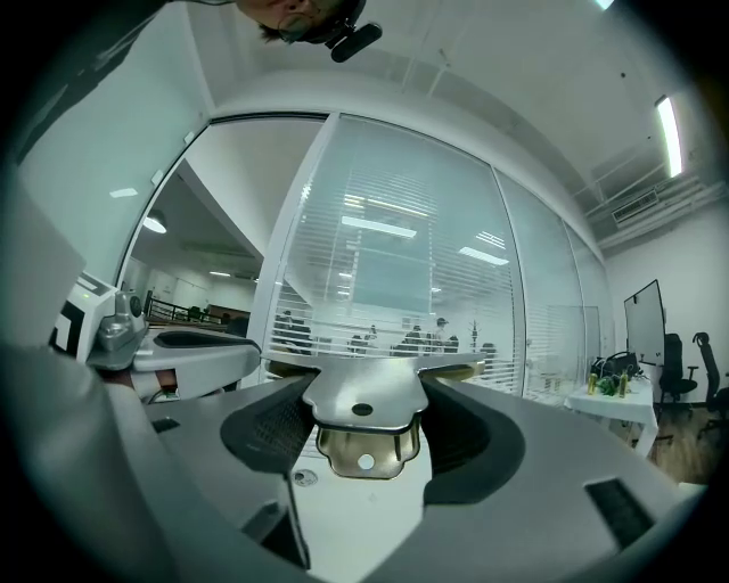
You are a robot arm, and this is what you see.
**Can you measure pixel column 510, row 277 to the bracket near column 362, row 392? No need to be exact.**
Close to 96 cm.

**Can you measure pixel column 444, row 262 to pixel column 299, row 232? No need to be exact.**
Close to 57 cm.

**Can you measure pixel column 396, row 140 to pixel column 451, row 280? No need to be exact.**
Close to 84 cm.

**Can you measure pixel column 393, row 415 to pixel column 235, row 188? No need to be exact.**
Close to 216 cm.

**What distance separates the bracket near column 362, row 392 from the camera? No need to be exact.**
7 cm, roughly.

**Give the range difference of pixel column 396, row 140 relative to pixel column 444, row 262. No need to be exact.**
12 cm, approximately.

